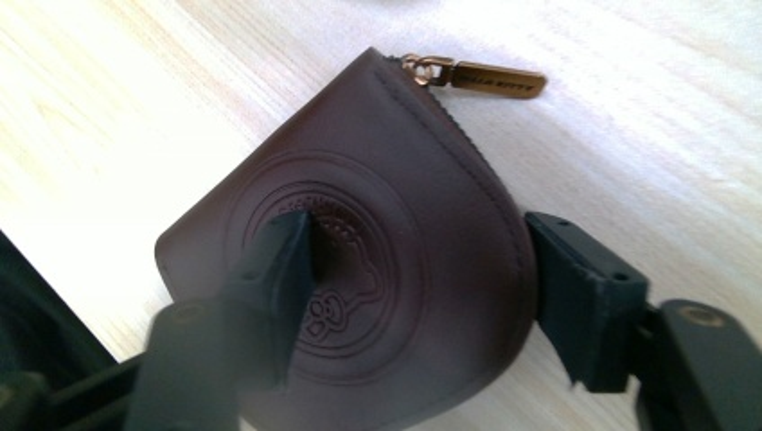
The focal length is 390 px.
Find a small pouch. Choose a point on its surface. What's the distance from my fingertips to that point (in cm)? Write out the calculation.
Where the fingertips would meet: pixel (411, 237), depth ≈ 11.2 cm
Small pouch: pixel (419, 318), depth ≈ 9.8 cm
Forward = object depth - fingertip depth = 9.8 - 11.2 = -1.4 cm
Right of the fingertips ≈ 0.1 cm
Down from the fingertips ≈ 1.9 cm
Total distance = sqrt(forward^2 + right^2 + down^2) = sqrt((-1.4)^2 + 0.1^2 + 1.9^2) = 2.4 cm
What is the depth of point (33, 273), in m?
0.24
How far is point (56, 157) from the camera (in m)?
0.17
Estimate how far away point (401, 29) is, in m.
0.11
